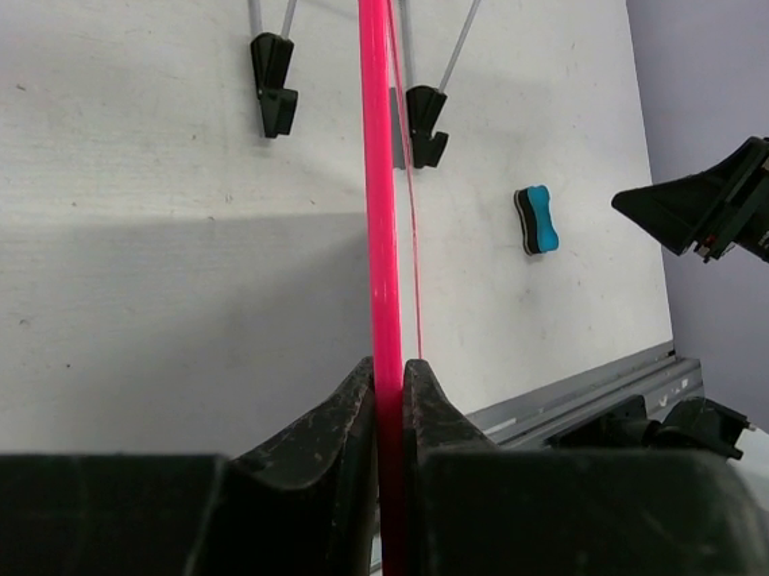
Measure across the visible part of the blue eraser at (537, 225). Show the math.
Real size ≈ 7.0 cm
Edges: (529, 188), (543, 253)
Size in the image = sqrt((543 - 529)^2 + (253 - 188)^2) = 66 px
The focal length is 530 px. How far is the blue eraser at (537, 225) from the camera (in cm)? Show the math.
Depth = focal length * real size / size in the image = 530 * 7.0 / 66 = 56.2 cm
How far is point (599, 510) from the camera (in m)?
0.032
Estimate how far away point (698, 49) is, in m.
0.759
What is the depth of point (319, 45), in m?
0.423
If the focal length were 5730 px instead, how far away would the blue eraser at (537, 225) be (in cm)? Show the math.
Depth = focal length * real size / size in the image = 5730 * 7.0 / 66 = 607.7 cm
